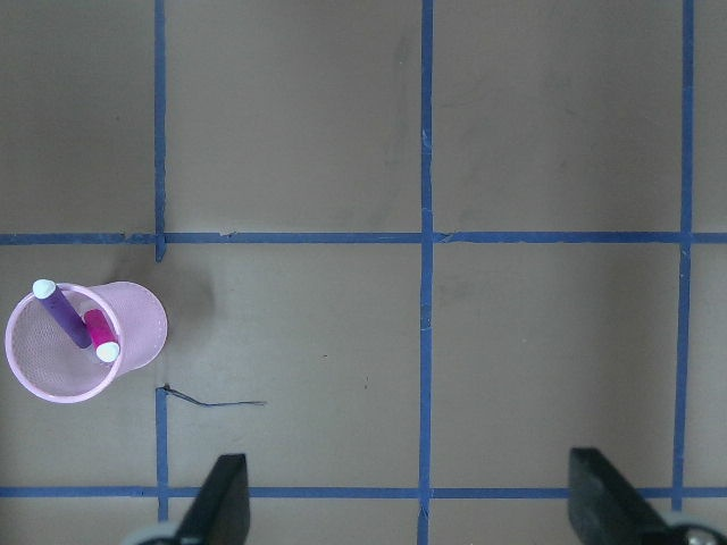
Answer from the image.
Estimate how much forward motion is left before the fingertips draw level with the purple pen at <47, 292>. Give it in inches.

about 8.0 inches

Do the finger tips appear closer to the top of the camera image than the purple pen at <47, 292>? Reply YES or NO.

NO

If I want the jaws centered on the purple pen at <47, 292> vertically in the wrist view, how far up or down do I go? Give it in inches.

up by 0.8 inches

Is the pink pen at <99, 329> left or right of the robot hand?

left

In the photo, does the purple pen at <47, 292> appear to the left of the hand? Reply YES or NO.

YES

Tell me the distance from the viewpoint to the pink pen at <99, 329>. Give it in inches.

about 16.0 inches

